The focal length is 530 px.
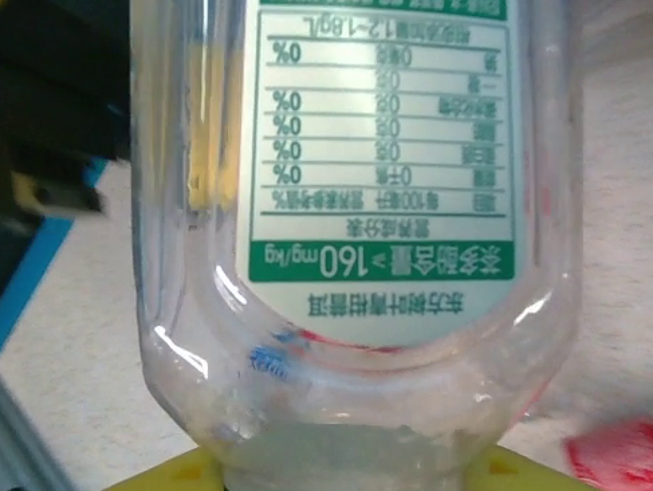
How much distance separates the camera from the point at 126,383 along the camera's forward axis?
1.622 ft

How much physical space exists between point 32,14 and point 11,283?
0.59 meters

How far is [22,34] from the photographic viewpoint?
5.85 inches

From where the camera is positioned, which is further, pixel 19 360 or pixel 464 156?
pixel 19 360

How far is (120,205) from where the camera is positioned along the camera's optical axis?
579 millimetres

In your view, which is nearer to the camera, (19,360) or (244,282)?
(244,282)

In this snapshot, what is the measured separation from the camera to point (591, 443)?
255 millimetres

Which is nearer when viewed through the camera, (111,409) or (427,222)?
(427,222)

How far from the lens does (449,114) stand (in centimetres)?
7.7

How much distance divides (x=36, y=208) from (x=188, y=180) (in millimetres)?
100

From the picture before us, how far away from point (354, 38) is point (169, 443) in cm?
44.5

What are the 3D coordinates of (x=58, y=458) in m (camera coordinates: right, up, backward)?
(-0.266, -0.211, -0.510)

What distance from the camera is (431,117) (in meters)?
0.08

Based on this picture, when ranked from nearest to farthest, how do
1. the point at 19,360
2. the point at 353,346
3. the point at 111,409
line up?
the point at 353,346 → the point at 111,409 → the point at 19,360

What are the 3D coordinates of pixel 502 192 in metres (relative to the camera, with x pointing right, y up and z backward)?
(0.026, 0.008, -0.078)

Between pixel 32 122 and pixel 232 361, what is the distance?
11.4 centimetres

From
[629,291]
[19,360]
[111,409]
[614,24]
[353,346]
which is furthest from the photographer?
[19,360]

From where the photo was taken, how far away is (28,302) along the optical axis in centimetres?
61.2

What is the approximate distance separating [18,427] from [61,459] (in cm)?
8.4

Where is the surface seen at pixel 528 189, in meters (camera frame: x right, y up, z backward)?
(0.031, 0.008, -0.079)

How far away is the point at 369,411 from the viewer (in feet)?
0.24

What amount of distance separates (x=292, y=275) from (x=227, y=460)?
3.0 cm

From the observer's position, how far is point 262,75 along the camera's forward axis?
0.247ft
